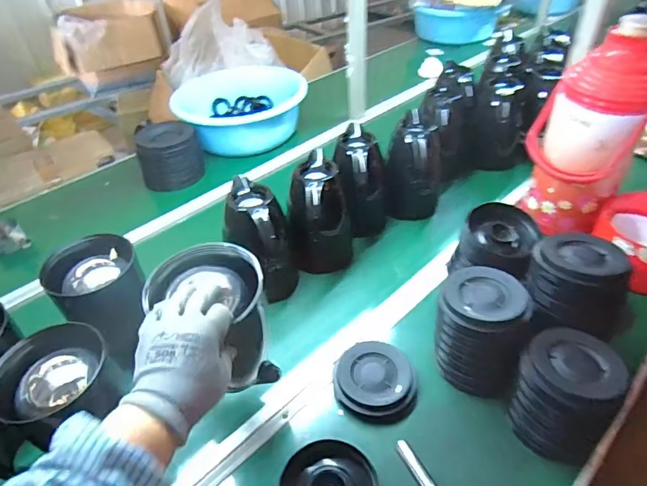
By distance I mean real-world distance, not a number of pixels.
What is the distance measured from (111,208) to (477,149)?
0.904 meters

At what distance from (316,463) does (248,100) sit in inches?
43.93

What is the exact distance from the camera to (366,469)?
57.8cm

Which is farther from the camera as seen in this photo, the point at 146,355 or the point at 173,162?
the point at 173,162

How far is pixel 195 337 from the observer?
0.394m

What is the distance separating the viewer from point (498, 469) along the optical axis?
0.588m

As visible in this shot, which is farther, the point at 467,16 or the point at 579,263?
the point at 467,16

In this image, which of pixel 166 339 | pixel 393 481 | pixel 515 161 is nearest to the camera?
pixel 166 339

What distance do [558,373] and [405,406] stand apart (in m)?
0.206

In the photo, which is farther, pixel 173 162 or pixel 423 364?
pixel 173 162

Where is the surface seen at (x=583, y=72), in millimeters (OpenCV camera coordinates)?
(437, -287, 746)

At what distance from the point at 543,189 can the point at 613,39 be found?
280mm

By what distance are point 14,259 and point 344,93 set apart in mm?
939

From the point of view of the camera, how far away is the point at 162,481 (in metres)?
0.323

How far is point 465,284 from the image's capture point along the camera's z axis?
638 mm

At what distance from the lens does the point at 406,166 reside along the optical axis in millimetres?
931

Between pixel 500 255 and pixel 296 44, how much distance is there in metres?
1.581

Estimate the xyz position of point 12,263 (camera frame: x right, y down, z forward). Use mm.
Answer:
(-694, 46, 991)

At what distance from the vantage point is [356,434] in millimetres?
618

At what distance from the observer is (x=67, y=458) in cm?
31.2

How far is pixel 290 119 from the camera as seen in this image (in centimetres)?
125.2

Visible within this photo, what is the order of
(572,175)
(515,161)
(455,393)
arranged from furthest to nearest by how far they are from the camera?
(515,161), (572,175), (455,393)

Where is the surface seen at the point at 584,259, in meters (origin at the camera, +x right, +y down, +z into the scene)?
(0.359, 0.023, 0.610)
